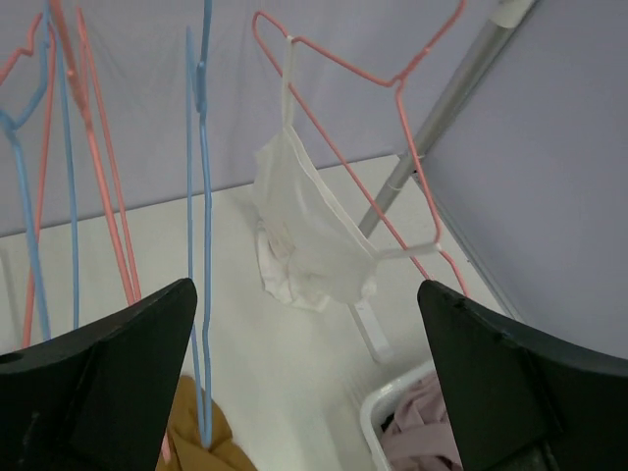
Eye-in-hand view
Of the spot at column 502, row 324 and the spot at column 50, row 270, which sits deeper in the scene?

The spot at column 50, row 270.

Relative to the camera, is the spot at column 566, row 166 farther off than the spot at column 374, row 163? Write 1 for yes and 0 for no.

0

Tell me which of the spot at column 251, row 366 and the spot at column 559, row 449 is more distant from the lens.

The spot at column 251, row 366.

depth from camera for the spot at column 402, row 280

74.1 cm.

